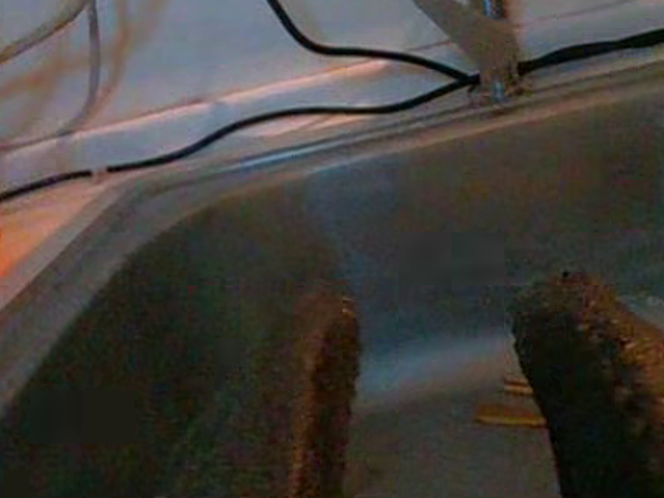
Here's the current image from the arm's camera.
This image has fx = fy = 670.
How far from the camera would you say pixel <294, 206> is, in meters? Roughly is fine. 0.42m or so.
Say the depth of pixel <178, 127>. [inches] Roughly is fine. It's 20in away.
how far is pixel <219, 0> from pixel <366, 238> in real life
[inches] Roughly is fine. Roughly 8in.
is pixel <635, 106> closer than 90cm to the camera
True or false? True.
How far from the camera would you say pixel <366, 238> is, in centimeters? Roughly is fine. The depth is 43cm.
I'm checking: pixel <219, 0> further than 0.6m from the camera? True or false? False.
